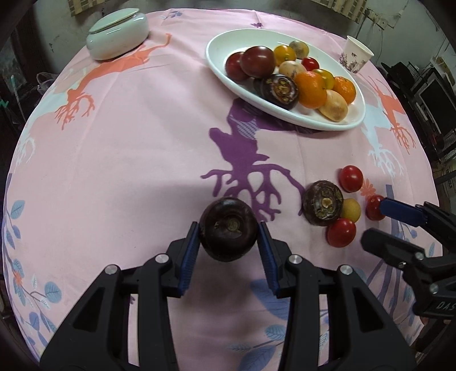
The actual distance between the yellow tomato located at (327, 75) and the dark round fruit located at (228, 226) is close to twenty-three centimetres.
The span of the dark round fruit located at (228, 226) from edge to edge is four centimetres.
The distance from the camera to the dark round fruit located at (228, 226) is eleven centimetres.
